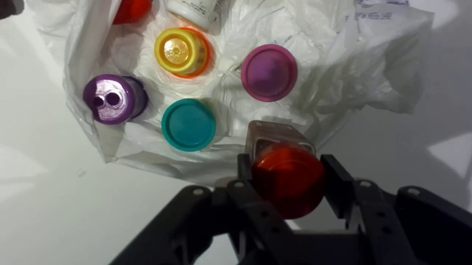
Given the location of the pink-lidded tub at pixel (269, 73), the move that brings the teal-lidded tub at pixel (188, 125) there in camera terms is 3 inches to the right, 2 inches up and 0 inches back.
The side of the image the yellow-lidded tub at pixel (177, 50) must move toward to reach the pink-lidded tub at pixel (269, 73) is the right.
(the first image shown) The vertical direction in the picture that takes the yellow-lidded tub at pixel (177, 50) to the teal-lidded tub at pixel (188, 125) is down.
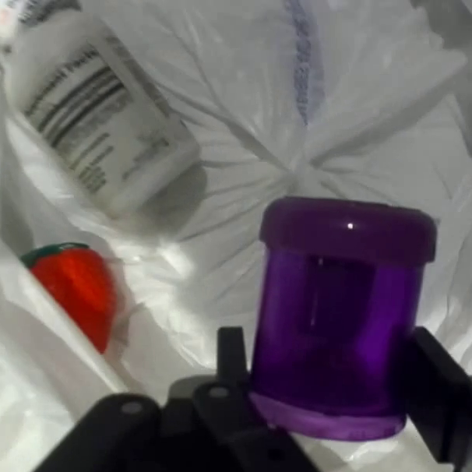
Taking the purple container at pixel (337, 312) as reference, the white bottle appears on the left side in the photo.
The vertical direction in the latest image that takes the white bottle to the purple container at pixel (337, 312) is down.
